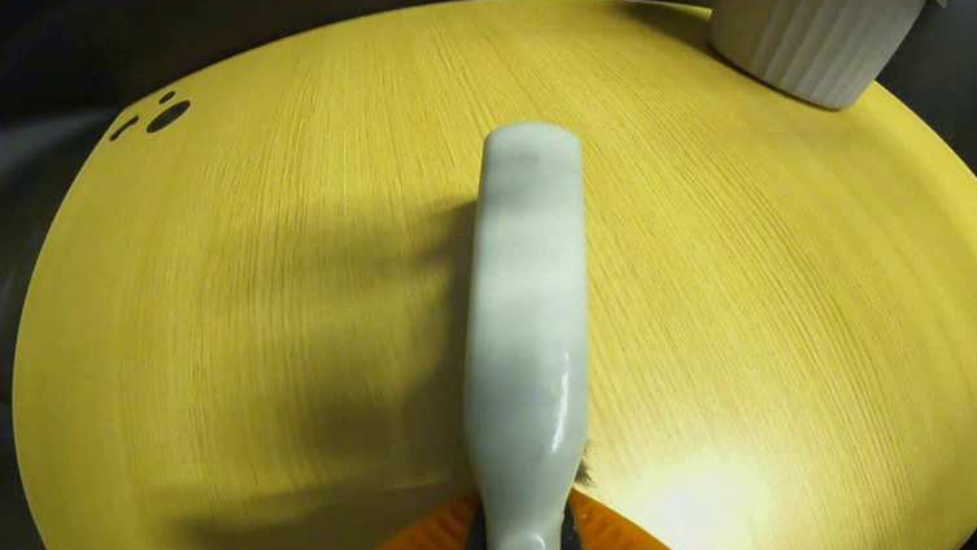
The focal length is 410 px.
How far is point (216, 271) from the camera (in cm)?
17.7
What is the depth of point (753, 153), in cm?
20.8
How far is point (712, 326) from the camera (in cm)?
16.4
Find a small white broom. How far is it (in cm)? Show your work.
Position in the image: (526, 322)
Opposite edges: (467, 445), (583, 448)
Span in pixels = √((583 − 467)² + (448 − 445)²) = 116 px
Physical span ≈ 3.2 cm
Depth = focal length × physical span ÷ span in pixels = 410 × 3.2 ÷ 116 = 11.3 cm
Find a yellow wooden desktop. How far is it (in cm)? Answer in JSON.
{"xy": [258, 322], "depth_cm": 16.5}
